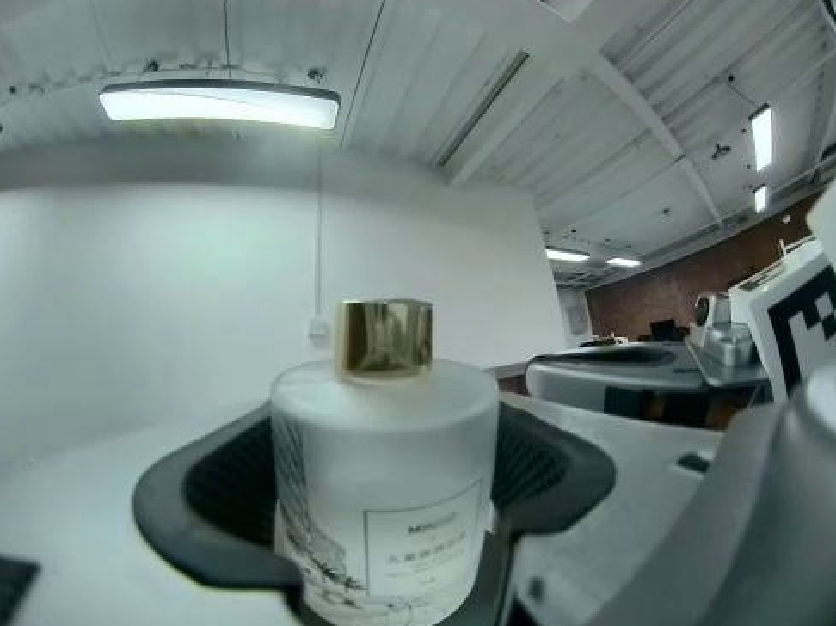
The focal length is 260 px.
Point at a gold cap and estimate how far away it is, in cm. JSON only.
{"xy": [386, 337], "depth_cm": 8.6}
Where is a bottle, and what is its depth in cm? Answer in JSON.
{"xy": [386, 435], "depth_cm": 6.9}
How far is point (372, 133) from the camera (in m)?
1.576
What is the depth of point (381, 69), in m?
1.137
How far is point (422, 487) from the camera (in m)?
0.067
